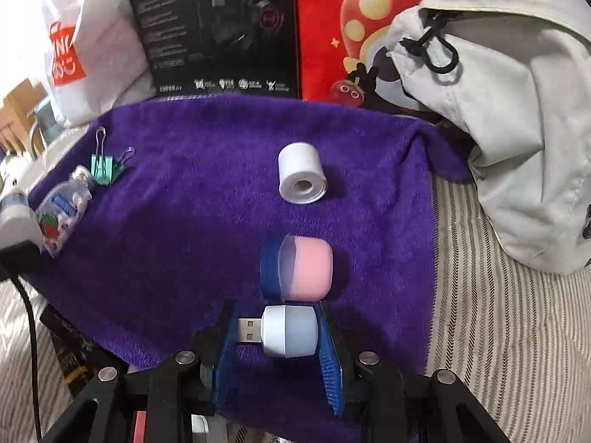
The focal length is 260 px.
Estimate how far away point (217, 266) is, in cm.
14.9
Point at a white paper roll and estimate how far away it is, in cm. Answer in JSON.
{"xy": [301, 175], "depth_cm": 15.0}
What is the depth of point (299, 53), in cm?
20.8
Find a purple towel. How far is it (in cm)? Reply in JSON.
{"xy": [167, 242], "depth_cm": 16.1}
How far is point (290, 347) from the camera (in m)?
0.096
